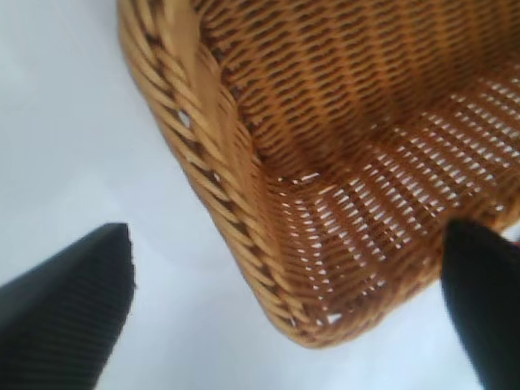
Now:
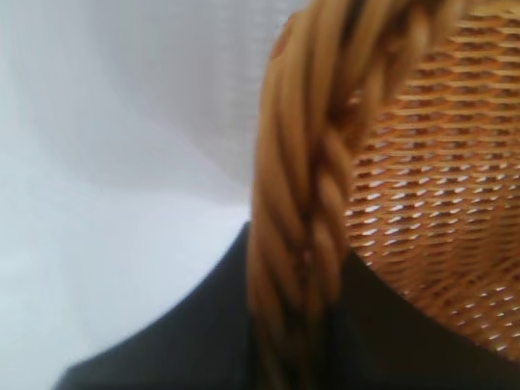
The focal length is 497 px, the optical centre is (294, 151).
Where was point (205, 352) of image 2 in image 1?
on the gripper
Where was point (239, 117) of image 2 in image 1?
out of view
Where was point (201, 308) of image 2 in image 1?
on the gripper
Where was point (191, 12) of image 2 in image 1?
out of view
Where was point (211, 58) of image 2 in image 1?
out of view
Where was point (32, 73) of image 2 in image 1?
out of view
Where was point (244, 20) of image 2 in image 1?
out of view
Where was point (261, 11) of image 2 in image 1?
out of view
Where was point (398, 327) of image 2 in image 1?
on the gripper
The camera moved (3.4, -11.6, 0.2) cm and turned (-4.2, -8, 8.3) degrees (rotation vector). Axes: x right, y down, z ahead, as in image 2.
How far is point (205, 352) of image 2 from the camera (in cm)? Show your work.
Match in image 1: it moves with the camera, so can't triangulate
Estimated depth ~ 6.3 cm
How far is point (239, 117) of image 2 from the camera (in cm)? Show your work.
Match in image 1: out of view, so can't triangulate
Estimated depth ~ 21.9 cm
